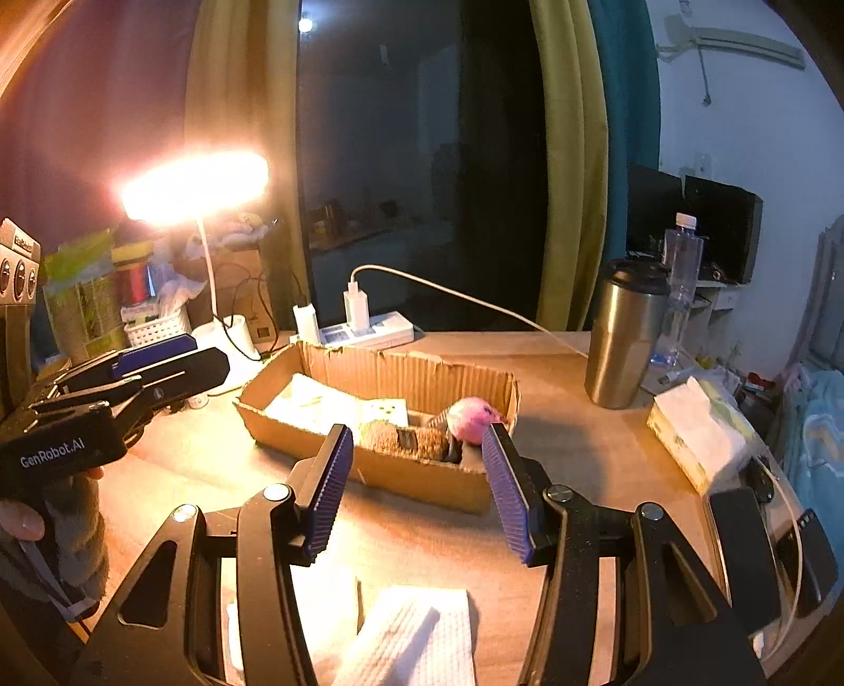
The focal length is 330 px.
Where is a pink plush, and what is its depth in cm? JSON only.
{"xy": [470, 415], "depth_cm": 24.0}
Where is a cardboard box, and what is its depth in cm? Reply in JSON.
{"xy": [370, 374], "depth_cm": 36.0}
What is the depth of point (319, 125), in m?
0.616
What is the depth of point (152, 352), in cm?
14.9
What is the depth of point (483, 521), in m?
0.234
